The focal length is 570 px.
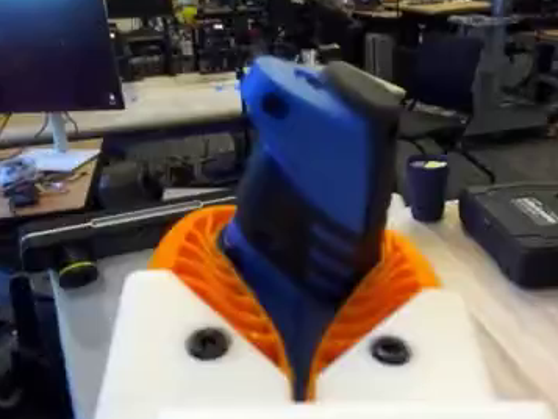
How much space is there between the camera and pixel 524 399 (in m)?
0.583

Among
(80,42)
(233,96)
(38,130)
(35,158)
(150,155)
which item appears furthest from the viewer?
(150,155)

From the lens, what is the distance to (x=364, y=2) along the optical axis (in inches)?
205.53

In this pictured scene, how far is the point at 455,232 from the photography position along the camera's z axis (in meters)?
0.934

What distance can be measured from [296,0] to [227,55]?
167.4cm

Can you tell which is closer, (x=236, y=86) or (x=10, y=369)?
(x=10, y=369)

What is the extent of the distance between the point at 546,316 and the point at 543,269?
7.0 centimetres

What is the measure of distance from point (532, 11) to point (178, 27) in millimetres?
2794

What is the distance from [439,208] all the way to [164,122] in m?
1.495

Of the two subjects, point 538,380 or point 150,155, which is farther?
point 150,155

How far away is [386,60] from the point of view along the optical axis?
4.432 meters

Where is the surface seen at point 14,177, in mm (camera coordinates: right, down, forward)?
(-731, -90, 1598)

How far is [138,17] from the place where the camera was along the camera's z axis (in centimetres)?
463.8

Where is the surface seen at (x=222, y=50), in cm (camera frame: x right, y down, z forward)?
(-34.9, -99.0, 353.6)

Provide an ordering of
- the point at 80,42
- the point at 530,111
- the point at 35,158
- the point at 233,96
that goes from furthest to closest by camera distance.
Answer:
the point at 530,111, the point at 233,96, the point at 35,158, the point at 80,42

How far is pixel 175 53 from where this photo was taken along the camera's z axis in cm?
435.9

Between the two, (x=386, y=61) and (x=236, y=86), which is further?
(x=386, y=61)

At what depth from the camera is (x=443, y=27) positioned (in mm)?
4428

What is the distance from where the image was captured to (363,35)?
15.577 feet

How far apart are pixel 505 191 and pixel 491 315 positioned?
272mm

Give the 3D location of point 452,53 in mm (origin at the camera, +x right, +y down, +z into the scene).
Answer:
(993, -893, 3224)

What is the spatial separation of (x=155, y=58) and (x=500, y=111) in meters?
2.678

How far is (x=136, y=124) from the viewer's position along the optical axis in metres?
2.204
